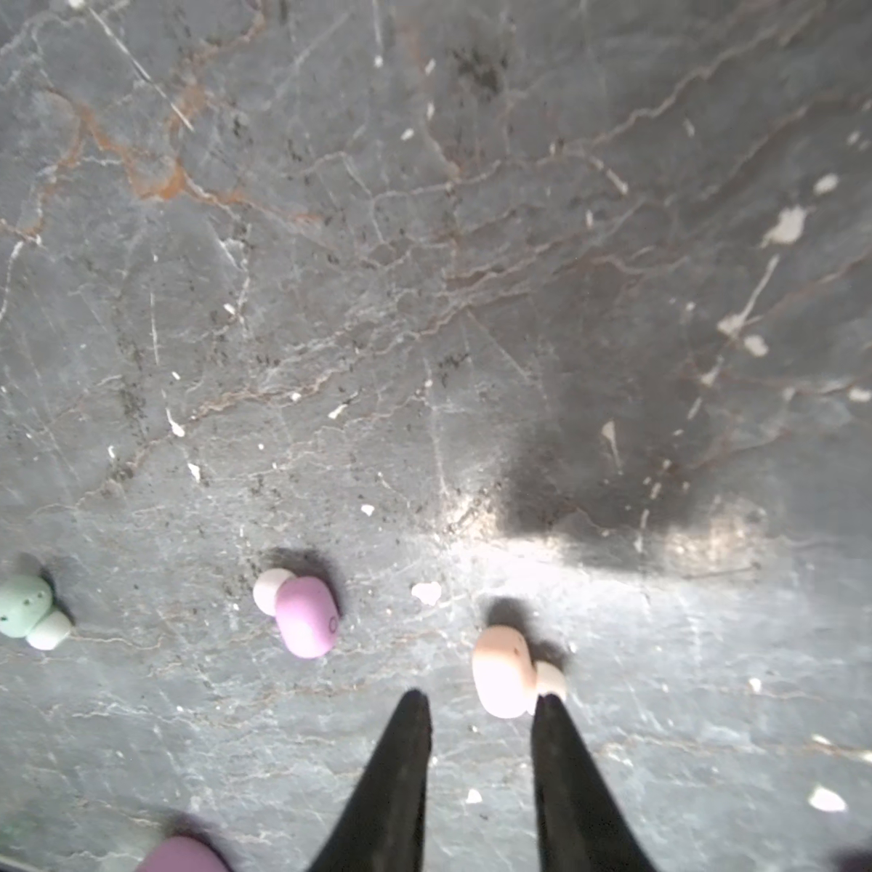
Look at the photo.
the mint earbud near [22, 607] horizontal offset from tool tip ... Left 0.157 m
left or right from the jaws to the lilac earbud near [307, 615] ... Left
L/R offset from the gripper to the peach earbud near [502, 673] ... Right 0.006 m
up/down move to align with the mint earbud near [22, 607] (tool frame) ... Down 0.037 m
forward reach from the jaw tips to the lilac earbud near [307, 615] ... 0.037 m
